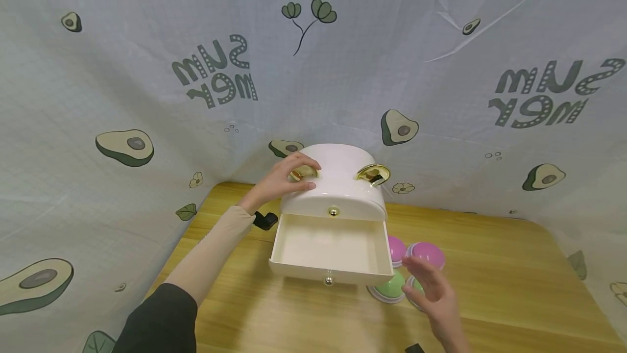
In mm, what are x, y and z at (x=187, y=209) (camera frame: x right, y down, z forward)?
(-321, 101, 631)

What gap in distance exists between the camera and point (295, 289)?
530mm

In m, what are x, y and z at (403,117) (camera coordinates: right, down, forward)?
(0.205, -0.135, 0.469)

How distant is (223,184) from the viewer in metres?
0.754

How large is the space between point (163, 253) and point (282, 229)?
1.010ft

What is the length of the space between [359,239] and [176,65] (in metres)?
0.518

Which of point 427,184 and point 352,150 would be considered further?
point 427,184

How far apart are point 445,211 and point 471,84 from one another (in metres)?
0.417

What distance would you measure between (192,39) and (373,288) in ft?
2.124

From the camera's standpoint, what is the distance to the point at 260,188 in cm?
40.5

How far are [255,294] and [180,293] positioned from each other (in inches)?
9.84

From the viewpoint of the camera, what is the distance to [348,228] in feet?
1.745

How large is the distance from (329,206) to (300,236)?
4.65 inches

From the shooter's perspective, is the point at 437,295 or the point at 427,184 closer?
the point at 437,295

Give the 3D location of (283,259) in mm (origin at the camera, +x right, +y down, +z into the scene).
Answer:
(-41, 189, 469)

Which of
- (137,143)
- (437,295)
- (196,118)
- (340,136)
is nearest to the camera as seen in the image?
(437,295)

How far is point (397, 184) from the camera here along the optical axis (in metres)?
0.633

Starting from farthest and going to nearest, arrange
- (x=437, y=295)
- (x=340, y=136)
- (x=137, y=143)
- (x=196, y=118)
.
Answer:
1. (x=340, y=136)
2. (x=196, y=118)
3. (x=137, y=143)
4. (x=437, y=295)

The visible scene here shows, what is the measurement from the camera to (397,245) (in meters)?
0.573

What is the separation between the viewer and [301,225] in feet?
1.753

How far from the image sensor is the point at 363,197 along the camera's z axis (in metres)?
0.449

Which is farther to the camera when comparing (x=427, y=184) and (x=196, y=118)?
(x=427, y=184)

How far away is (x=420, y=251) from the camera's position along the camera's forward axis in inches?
21.93
